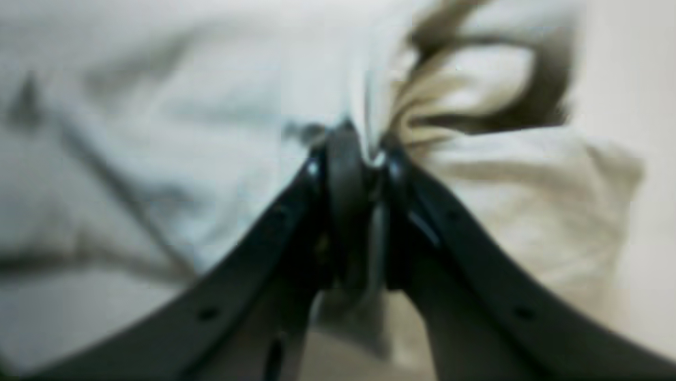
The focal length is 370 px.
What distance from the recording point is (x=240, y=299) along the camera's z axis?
6.3cm

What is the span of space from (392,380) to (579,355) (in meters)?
0.21

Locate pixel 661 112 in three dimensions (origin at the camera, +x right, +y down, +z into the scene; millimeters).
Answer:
(282, -68, 300)

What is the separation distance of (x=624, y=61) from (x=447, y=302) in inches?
14.63

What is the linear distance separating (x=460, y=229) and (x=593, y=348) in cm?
3.2

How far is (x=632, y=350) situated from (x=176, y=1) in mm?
415

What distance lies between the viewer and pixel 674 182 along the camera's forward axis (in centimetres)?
27.9

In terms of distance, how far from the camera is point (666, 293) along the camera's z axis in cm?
25.4

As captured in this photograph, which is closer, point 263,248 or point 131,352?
point 131,352

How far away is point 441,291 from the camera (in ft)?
0.25

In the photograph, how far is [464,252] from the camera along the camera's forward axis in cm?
6.9

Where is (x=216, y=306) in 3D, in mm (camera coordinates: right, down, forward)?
(-19, 18, 62)

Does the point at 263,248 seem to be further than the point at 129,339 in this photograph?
Yes

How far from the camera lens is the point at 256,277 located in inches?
2.68

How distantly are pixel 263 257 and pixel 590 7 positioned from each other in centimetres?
41.8

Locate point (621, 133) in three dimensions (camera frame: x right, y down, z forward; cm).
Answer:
(24.0, -4.8, 29.5)

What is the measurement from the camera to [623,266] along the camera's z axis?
262 mm

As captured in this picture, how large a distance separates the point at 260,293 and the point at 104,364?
0.02 meters

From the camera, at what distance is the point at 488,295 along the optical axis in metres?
0.06

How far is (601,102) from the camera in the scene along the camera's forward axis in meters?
0.31
